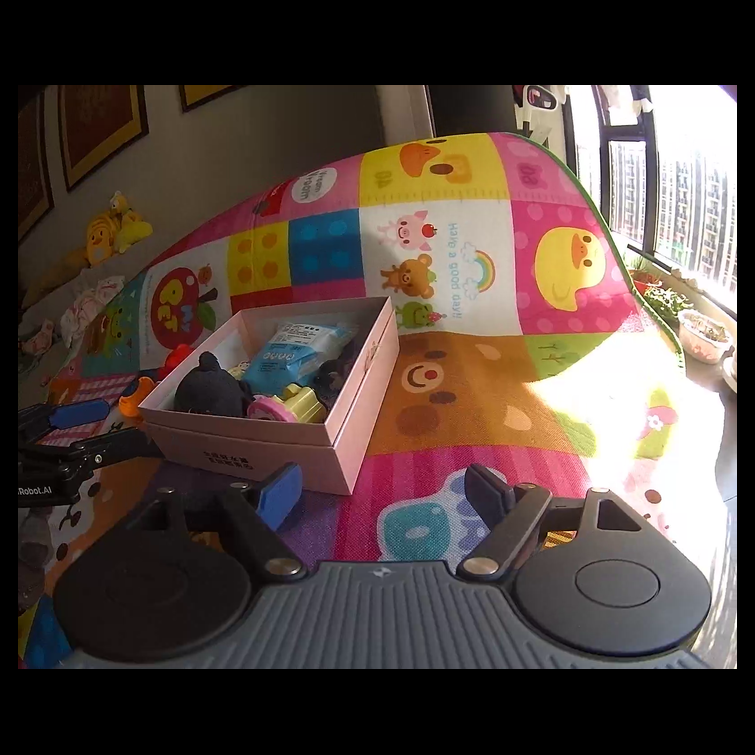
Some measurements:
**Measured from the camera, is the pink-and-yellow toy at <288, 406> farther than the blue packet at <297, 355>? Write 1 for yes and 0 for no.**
0

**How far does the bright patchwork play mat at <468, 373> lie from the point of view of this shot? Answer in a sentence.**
The estimated depth of the bright patchwork play mat at <468, 373> from the camera is 32.5 cm.

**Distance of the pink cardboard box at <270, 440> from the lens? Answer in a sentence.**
The camera sees the pink cardboard box at <270, 440> at a depth of 20.9 cm.

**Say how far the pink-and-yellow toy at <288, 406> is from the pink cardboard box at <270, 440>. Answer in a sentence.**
A string stretched from the pink-and-yellow toy at <288, 406> to the pink cardboard box at <270, 440> would measure 2.7 cm.

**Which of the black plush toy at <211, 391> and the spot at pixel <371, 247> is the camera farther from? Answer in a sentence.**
Of the black plush toy at <211, 391> and the spot at pixel <371, 247>, the more distant from the viewpoint is the spot at pixel <371, 247>.

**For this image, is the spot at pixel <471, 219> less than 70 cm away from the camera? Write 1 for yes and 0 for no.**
1

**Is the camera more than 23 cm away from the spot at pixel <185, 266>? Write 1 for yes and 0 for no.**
1

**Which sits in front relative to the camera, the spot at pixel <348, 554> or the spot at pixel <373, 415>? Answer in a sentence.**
Comparing how far the spot at pixel <348, 554> and the spot at pixel <373, 415> are from the camera, the nearer is the spot at pixel <348, 554>.

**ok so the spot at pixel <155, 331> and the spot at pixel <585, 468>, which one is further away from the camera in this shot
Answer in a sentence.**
Comparing the spot at pixel <155, 331> with the spot at pixel <585, 468>, the object at greater depth is the spot at pixel <155, 331>.

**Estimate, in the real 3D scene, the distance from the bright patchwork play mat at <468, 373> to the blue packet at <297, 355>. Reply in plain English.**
Straight-line distance, the bright patchwork play mat at <468, 373> to the blue packet at <297, 355>: 16.6 cm.

